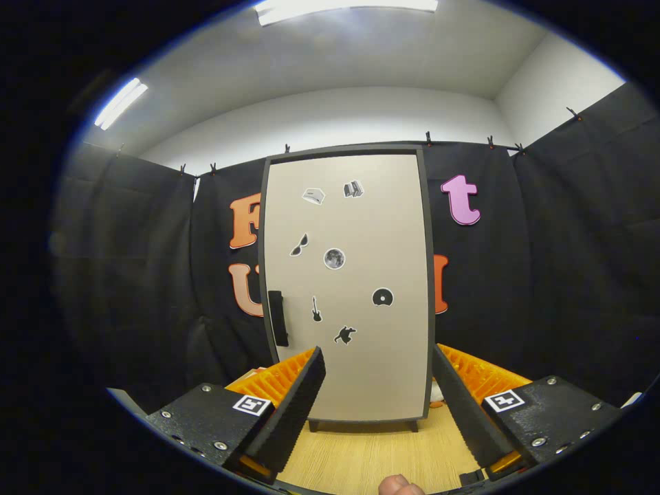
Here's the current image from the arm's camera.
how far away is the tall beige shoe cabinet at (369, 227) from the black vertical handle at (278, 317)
~22.9 centimeters

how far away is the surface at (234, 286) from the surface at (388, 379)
~96.0 centimeters

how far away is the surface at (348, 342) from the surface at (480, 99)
~203.1 centimeters

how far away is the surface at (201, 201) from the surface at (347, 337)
~130.8 centimeters

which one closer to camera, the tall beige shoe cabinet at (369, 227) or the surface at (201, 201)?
the tall beige shoe cabinet at (369, 227)

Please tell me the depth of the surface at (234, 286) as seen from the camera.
~107.9 centimeters

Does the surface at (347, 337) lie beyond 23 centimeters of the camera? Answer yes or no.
yes

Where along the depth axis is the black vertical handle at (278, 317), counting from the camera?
~35.5 centimeters

